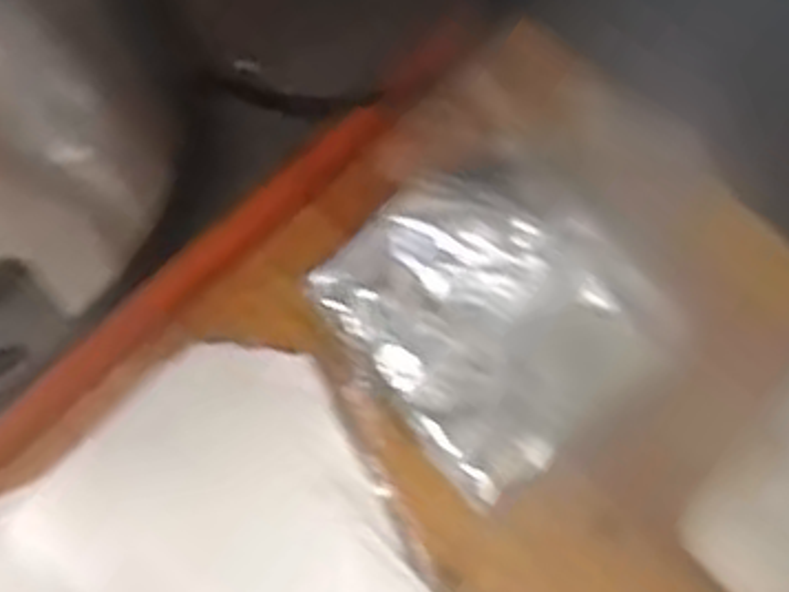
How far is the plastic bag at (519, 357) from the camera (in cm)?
76.0
